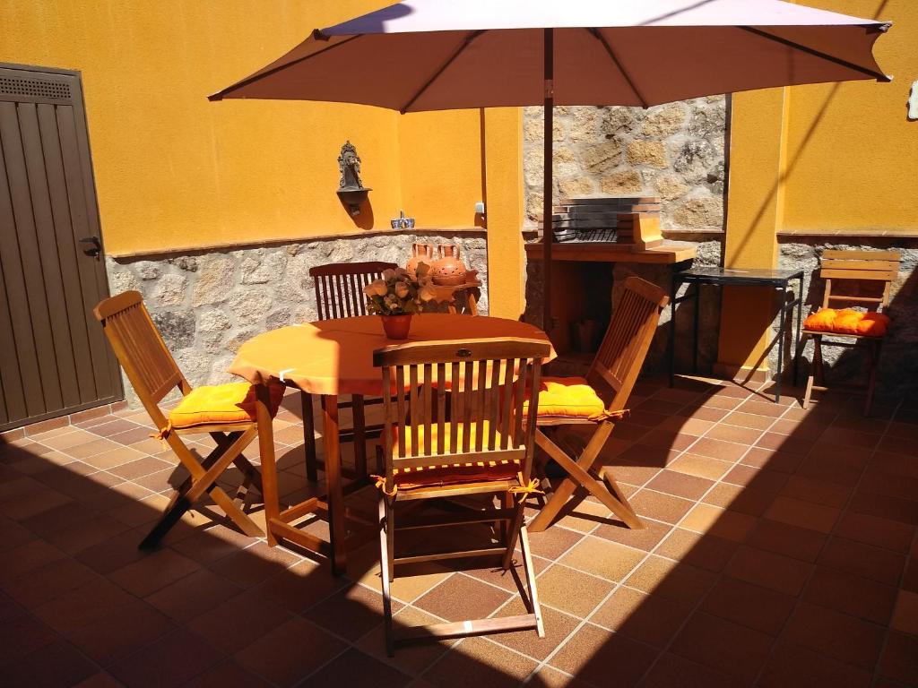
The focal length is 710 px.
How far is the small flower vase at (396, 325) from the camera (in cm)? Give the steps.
Edge pixels: (379, 315), (412, 315)
True size ≈ 13.4 cm
Size in pixels = 412 − 379 = 33 px
Depth = focal length × true size / size in pixels = 710 × 13.4 / 33 = 288.3 cm
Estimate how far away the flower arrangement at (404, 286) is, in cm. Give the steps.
Edge pixels: (364, 292), (434, 293)
True size ≈ 27.4 cm
Size in pixels = √((434 − 364)² + (293 − 292)²) = 70 px
Depth = focal length × true size / size in pixels = 710 × 27.4 / 70 = 277.9 cm
